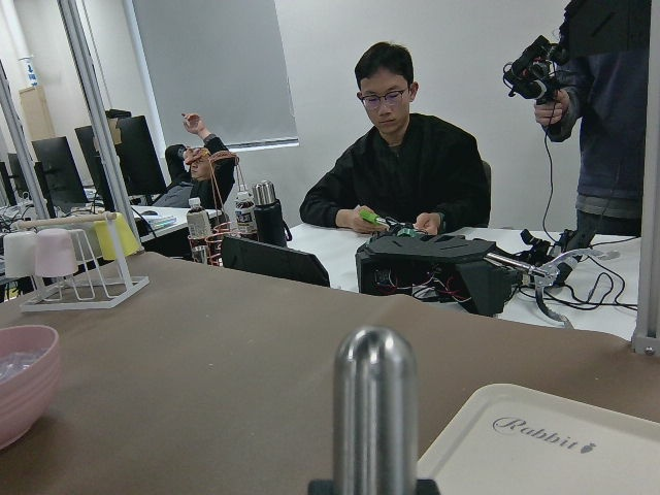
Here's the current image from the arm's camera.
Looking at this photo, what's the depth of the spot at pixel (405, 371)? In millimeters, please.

Relative to the camera, the spot at pixel (405, 371) sits at a depth of 114 mm.

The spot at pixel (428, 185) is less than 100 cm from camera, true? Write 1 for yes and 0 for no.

0

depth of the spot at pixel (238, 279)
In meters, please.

In this image, the depth of the spot at pixel (238, 279) is roughly 0.973 m.

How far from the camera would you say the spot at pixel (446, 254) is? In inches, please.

The spot at pixel (446, 254) is at a depth of 34.3 in.

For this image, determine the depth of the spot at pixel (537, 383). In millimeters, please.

Measured from the camera, the spot at pixel (537, 383) is 515 mm away.

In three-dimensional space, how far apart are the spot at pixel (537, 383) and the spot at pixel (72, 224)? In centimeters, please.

Going straight from the spot at pixel (537, 383) to the spot at pixel (72, 224) covers 88.8 cm.

